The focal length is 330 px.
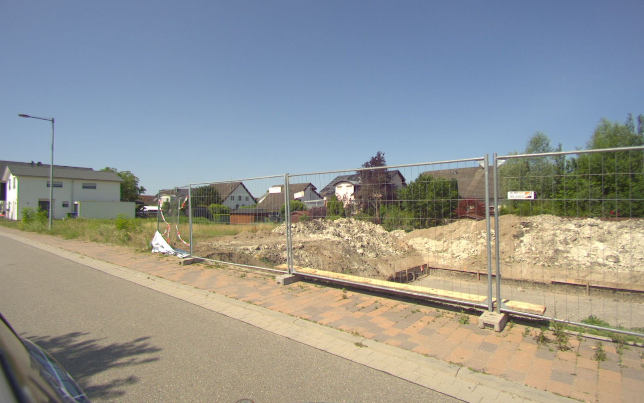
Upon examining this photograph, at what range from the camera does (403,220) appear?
123ft

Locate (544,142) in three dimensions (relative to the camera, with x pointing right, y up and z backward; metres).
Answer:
(19.91, 4.91, -29.22)

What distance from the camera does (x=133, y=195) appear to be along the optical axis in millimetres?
79896

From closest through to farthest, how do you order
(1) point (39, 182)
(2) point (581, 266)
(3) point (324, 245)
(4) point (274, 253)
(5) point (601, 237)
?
(4) point (274, 253) < (3) point (324, 245) < (2) point (581, 266) < (5) point (601, 237) < (1) point (39, 182)

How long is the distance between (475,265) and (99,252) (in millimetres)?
20041

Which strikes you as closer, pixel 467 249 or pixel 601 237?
pixel 601 237

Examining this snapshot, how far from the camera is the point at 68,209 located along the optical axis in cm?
4622

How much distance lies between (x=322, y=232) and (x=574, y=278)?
13.7 meters

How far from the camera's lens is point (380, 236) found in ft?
79.8

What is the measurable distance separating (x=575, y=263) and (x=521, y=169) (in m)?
12.8

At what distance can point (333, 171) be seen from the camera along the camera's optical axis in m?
5.51

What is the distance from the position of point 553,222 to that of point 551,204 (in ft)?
23.7

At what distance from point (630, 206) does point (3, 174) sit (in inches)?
2758

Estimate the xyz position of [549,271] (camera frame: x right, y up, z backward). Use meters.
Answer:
(12.92, -3.82, -18.62)

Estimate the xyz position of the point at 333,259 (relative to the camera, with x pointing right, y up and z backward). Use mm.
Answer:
(747, -2556, -14891)

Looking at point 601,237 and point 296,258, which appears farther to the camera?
point 601,237

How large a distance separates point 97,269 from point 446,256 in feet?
68.9

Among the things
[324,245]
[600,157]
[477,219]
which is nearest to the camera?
[324,245]

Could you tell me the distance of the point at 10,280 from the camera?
7.00 metres

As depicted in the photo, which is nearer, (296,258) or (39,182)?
(296,258)

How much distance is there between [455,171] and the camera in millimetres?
55426

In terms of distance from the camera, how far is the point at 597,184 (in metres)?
26.0

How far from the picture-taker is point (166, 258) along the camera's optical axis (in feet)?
31.1
